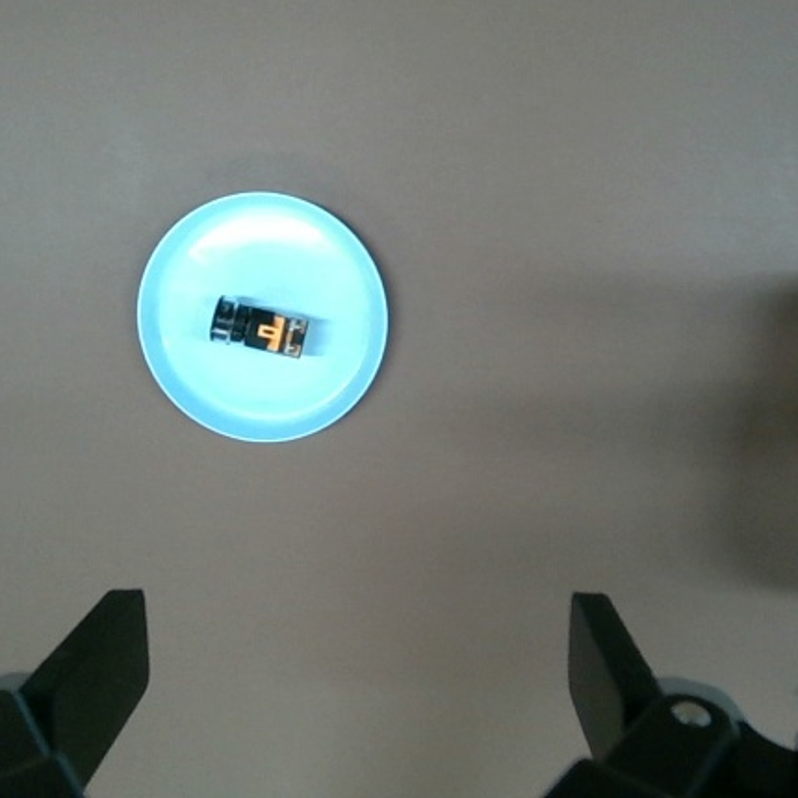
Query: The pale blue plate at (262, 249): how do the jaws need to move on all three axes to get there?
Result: 9.5 centimetres to the left, 11.2 centimetres up, 38.1 centimetres forward
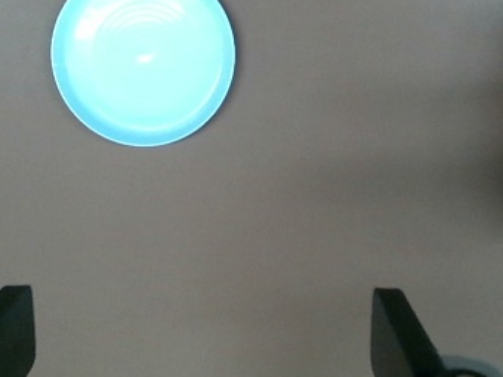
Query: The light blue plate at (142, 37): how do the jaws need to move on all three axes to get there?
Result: 8.8 centimetres to the left, 9.2 centimetres up, 43.0 centimetres forward
